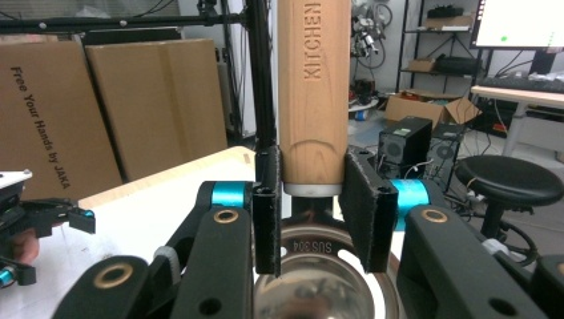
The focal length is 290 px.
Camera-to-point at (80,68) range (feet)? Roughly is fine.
5 ft.
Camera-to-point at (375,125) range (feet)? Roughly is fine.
9 ft.
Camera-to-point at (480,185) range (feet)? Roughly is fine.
3 ft.
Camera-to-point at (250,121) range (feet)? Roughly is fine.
7 ft.
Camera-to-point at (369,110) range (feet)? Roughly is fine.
10 ft.
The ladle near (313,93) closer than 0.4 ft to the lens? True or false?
True
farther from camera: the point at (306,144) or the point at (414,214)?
The point at (306,144) is the more distant one.
